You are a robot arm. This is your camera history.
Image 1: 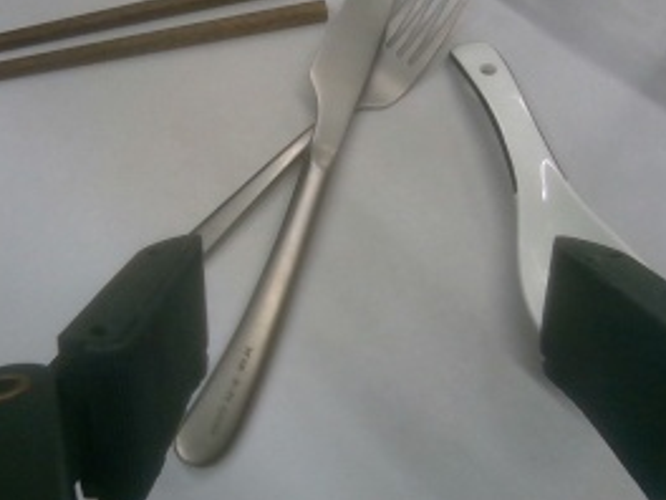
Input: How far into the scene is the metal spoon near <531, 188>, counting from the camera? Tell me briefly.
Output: Roughly 185 mm.
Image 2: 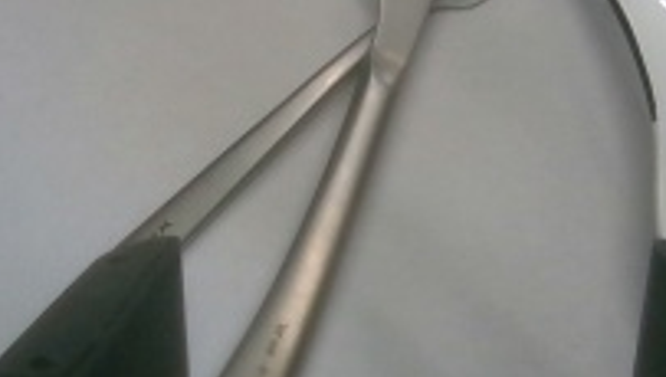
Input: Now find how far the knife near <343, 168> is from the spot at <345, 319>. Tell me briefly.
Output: About 38 mm apart.
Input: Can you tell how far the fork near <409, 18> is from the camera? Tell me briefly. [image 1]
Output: The fork near <409, 18> sits about 217 mm away.
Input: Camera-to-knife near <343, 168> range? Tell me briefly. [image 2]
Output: It's 183 mm away.
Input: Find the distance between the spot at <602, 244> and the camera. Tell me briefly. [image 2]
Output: It's about 174 mm away.
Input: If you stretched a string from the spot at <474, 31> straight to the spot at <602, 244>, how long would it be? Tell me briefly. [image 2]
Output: It comes to 68 mm.
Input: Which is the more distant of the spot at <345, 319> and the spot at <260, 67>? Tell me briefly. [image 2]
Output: The spot at <260, 67> is more distant.
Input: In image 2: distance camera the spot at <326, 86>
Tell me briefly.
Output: It's roughly 193 mm from the lens.
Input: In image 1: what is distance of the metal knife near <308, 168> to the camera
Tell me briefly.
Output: 195 mm or so.
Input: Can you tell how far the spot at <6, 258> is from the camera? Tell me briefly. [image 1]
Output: Close to 194 mm.
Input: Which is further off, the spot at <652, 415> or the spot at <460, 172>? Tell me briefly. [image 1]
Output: The spot at <460, 172> is the more distant one.
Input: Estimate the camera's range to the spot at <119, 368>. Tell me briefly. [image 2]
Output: Its depth is about 74 mm.
